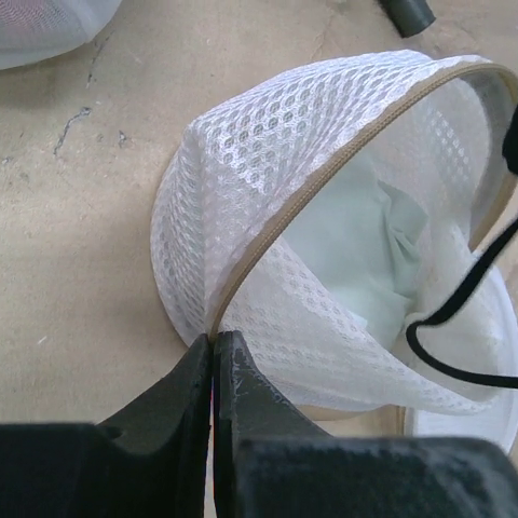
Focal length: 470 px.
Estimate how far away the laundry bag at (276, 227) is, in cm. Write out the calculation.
Real size ≈ 16.0 cm
Edge pixels: (152, 220), (481, 239)
Apparent size = √((481 − 152)² + (239 − 220)²) = 330 px
Distance from the camera = focal length × real size / apparent size = 470 × 16.0 / 330 = 22.8 cm
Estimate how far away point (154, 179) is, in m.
0.228
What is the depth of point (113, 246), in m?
0.213
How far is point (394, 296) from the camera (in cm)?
26.4
